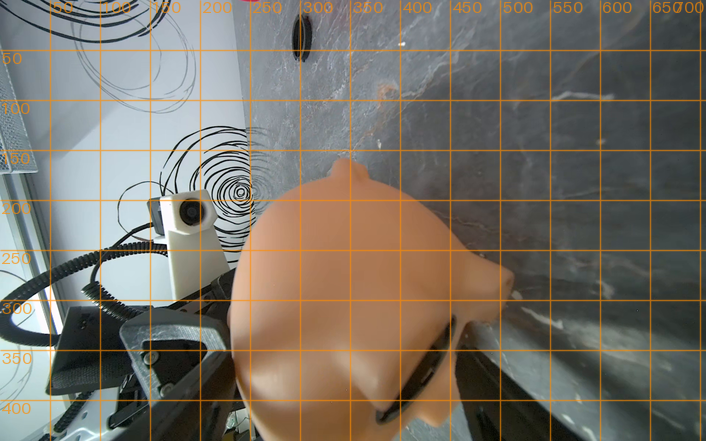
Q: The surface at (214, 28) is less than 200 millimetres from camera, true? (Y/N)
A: N
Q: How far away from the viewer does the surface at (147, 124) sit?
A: Approx. 520 millimetres
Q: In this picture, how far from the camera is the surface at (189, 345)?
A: Approx. 163 millimetres
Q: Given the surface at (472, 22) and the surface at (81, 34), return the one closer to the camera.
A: The surface at (472, 22)
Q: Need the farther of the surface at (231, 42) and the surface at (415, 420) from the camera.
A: The surface at (231, 42)
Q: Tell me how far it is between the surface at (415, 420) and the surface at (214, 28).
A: Approx. 728 millimetres
